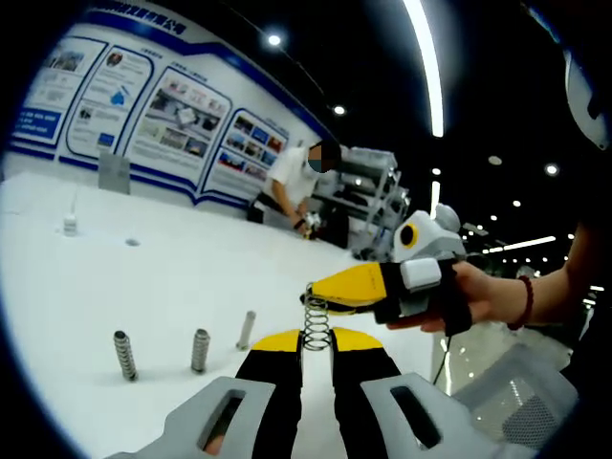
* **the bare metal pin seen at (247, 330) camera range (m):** 0.2
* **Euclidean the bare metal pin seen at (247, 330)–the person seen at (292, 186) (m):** 1.4
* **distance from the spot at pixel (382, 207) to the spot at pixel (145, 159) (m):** 3.4
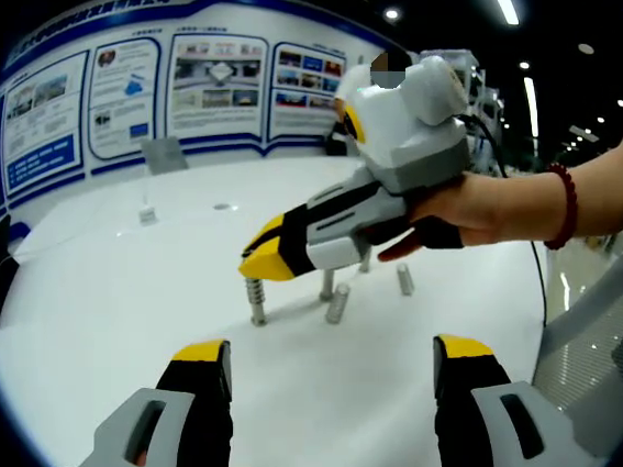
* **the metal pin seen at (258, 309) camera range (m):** 0.2
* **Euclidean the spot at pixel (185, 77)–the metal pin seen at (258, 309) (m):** 2.2
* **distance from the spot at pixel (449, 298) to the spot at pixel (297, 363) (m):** 0.2
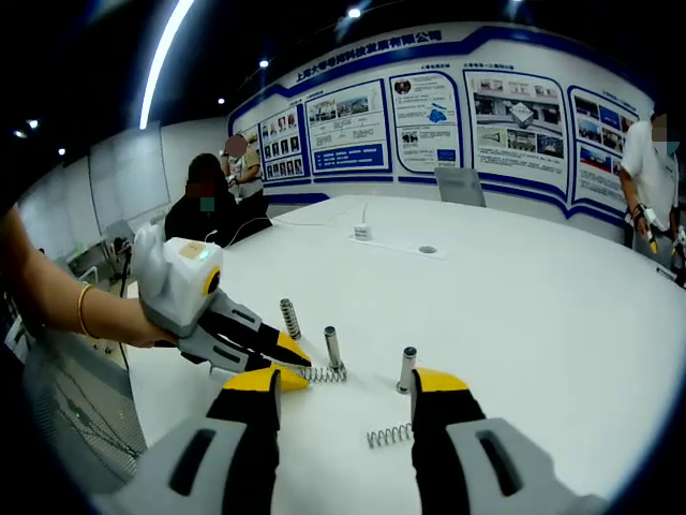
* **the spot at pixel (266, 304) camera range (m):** 0.4
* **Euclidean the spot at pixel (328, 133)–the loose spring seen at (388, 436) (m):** 3.0
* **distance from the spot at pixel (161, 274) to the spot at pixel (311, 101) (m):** 3.1
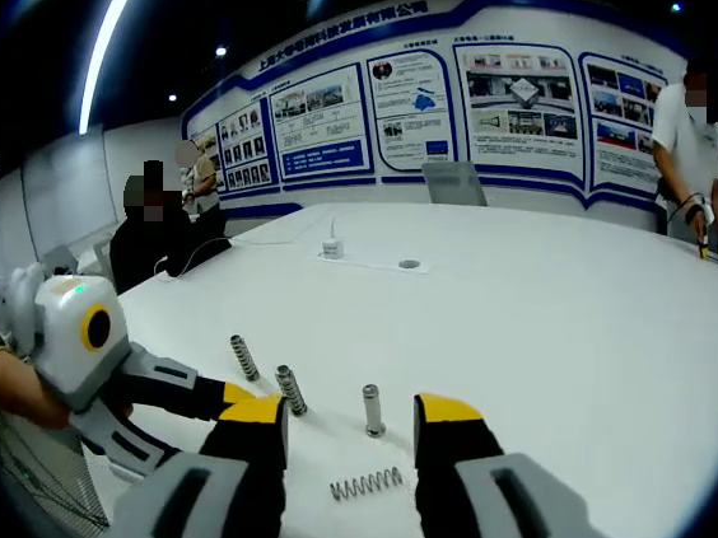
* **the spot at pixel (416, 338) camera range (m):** 0.3
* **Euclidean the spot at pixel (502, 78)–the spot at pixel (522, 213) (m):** 1.4
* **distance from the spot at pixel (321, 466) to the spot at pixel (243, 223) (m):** 4.0
